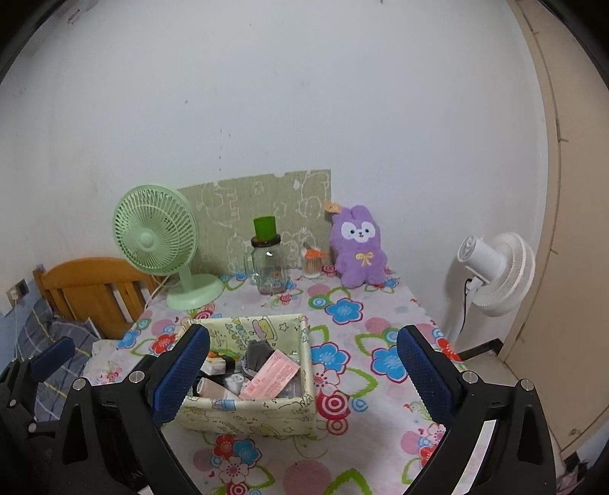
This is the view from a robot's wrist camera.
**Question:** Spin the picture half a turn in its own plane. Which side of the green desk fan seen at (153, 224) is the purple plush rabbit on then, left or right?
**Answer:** left

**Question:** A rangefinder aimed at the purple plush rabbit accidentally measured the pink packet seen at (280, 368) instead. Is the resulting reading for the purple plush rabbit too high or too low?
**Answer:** too low

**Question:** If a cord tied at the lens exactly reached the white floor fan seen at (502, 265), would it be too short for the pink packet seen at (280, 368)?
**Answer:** no

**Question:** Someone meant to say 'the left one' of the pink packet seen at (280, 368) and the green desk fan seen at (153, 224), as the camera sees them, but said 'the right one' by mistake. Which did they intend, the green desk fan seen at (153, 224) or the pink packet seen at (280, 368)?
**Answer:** the green desk fan

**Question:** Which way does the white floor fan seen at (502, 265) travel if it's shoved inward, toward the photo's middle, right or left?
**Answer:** left

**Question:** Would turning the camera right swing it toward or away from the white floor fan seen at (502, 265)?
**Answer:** toward

